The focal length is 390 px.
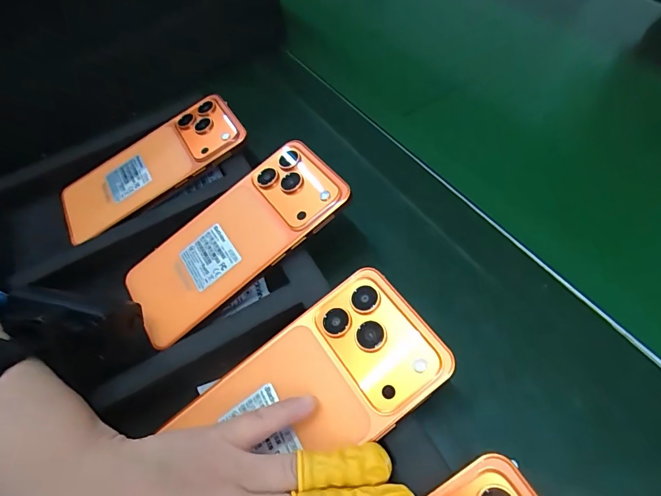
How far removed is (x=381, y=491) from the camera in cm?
17.0

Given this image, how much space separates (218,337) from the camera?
0.237 m

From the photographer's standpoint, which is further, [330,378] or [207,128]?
[207,128]

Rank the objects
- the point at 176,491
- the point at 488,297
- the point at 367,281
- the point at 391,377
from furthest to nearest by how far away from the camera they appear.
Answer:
the point at 488,297 > the point at 367,281 > the point at 391,377 > the point at 176,491

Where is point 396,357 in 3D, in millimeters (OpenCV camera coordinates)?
(34, 56, 202)

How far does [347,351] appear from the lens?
0.691 feet

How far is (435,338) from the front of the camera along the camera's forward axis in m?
0.200

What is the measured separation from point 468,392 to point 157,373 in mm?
183

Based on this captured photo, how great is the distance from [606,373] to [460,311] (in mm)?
87

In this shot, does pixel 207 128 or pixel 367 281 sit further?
pixel 207 128

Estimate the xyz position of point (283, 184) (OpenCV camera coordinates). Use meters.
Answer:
(-0.033, -0.045, 0.278)

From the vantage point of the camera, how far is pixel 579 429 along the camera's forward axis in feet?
0.715

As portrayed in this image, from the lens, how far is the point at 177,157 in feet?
1.069

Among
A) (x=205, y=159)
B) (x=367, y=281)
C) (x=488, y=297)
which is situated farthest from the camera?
(x=205, y=159)

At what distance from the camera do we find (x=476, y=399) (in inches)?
9.10

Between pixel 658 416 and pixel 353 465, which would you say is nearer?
pixel 353 465

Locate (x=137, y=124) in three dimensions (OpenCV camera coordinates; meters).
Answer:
(-0.185, -0.118, 0.373)

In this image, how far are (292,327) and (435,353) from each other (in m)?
0.080

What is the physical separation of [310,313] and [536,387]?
0.139m

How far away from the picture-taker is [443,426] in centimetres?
22.3

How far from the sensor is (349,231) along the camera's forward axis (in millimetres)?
318

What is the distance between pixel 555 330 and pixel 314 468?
168mm
